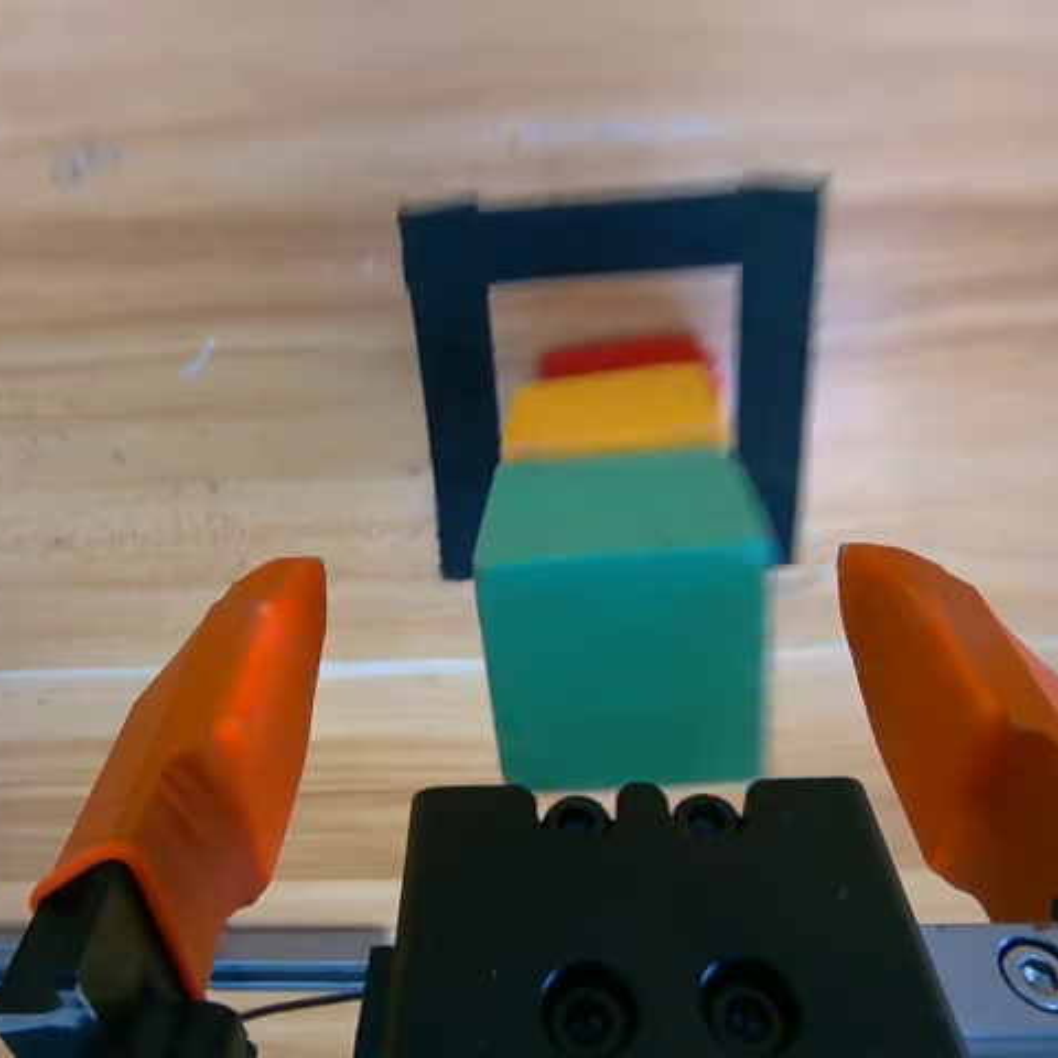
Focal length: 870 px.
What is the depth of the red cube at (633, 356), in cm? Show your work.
Real size ≈ 4.2 cm
Edge pixels: (553, 352), (716, 362)
Size in the image = √((716 − 553)² + (362 − 352)²) = 163 px
Depth = focal length × real size / size in the image = 870 × 4.2 / 163 = 22.4 cm
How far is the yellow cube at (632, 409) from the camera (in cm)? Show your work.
Real size ≈ 4.4 cm
Edge pixels: (507, 417), (719, 405)
Size in the image = √((719 − 507)² + (417 − 405)²) = 212 px
Depth = focal length × real size / size in the image = 870 × 4.4 / 212 = 18.1 cm
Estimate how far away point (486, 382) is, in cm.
23.0
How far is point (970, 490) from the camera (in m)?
0.236
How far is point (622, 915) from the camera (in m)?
0.068
